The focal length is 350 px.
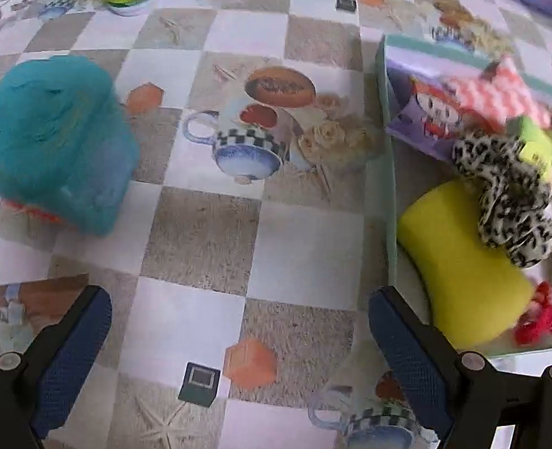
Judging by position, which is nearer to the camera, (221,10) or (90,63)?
(90,63)

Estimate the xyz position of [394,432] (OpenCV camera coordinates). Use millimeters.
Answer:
(76, 129, 177)

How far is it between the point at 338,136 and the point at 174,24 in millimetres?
181

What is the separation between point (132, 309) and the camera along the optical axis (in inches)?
7.53

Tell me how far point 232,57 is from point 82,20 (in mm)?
177

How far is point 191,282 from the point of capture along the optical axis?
199 mm

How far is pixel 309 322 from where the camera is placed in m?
0.197

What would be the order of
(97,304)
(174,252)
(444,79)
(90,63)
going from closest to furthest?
1. (97,304)
2. (90,63)
3. (174,252)
4. (444,79)

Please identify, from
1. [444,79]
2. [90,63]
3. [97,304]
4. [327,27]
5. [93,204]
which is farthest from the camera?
[327,27]

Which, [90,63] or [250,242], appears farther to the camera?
[250,242]

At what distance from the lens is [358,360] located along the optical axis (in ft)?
0.626

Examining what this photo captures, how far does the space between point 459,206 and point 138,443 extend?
0.235 metres

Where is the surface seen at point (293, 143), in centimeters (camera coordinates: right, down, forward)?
(1.3, -5.5, 23.1)

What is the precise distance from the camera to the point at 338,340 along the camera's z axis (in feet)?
0.637

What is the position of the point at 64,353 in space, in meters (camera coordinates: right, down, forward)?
(-0.053, 0.035, 0.073)

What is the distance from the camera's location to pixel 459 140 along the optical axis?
187mm

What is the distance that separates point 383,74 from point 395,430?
0.771 ft

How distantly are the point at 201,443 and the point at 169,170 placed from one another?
175 mm

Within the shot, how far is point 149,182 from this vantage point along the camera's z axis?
0.217 m

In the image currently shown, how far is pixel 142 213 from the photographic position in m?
0.210

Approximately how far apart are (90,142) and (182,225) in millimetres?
82

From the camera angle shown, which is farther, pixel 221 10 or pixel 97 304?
pixel 221 10

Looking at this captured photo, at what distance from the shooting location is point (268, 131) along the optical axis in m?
0.233
